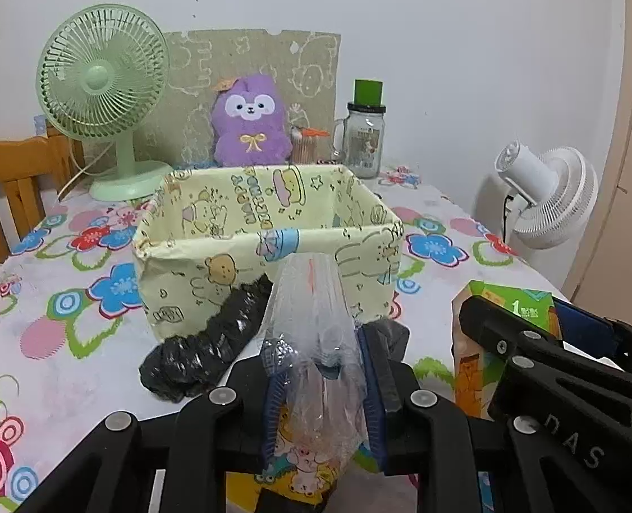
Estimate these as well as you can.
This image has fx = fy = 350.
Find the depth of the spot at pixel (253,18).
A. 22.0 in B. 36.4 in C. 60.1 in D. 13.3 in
A.
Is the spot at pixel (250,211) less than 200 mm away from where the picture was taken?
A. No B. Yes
A.
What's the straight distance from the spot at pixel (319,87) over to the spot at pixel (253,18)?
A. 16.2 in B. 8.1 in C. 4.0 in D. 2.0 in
B.
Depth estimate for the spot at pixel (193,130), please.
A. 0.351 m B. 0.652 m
B.
